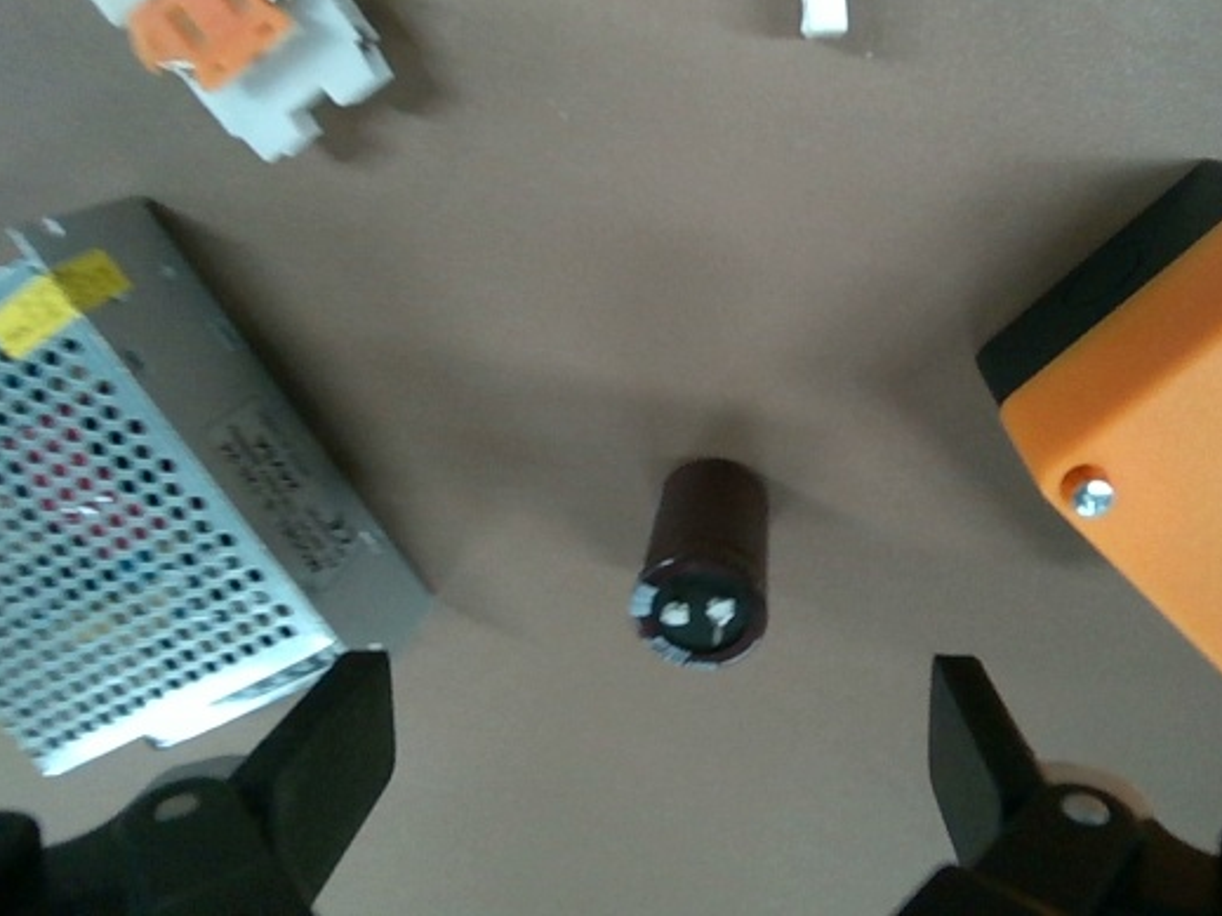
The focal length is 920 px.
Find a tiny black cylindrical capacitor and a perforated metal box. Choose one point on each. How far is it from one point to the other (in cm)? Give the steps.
Tiny black cylindrical capacitor: pixel (707, 561), depth ~ 19.1 cm
Perforated metal box: pixel (123, 469), depth ~ 20.1 cm
Gap in the image plane ~ 13.1 cm
Depth gap = 20.1 - 19.1 = 1.0 cm
Distance = sqrt(gap in the image plane**2 + depth gap**2) = sqrt(13.1**2 + 1.0**2) = 13.1 cm
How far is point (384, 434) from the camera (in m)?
0.24
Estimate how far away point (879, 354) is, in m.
0.22
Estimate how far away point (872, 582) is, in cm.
24.2
